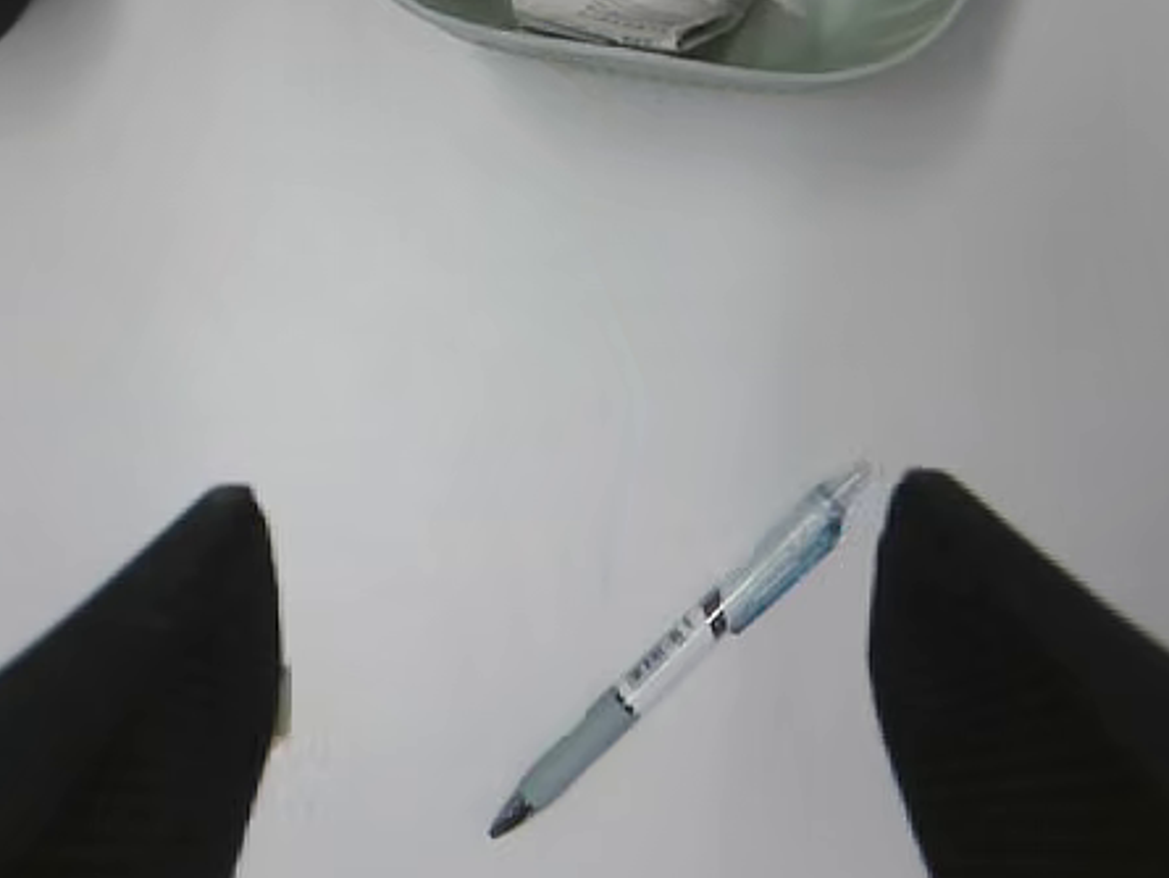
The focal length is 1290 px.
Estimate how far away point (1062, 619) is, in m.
0.09
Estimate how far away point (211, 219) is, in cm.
37.7
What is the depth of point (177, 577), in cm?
9.8
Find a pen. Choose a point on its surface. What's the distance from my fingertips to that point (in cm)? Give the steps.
Where the fingertips would meet: at (578, 581), depth: about 12.1 cm
Pen: at (810, 529), depth: about 36.3 cm
Ahead = object depth - fingertip depth = 36.3 - 12.1 = 24.2 cm
Right of the fingertips: about 6.3 cm
Down from the fingertips: about 3.6 cm
Straight-line distance = sqrt(ahead^2 + right^2 + down^2) = sqrt(24.2^2 + 6.3^2 + 3.6^2) = 25.3 cm
